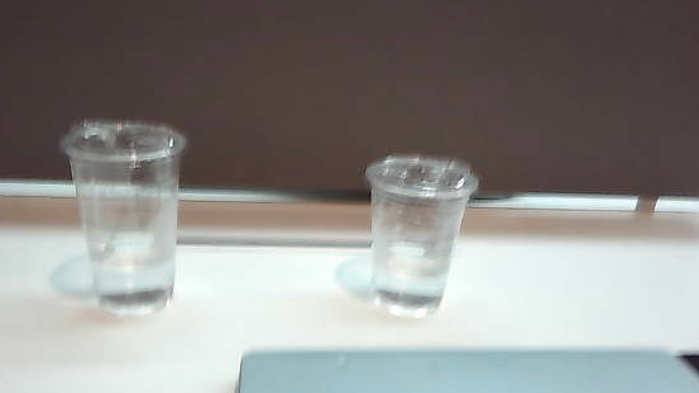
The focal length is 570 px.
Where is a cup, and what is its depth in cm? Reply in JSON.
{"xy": [124, 162], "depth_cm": 42.9}
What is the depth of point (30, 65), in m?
0.661
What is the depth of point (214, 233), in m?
0.658
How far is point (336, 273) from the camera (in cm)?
57.6
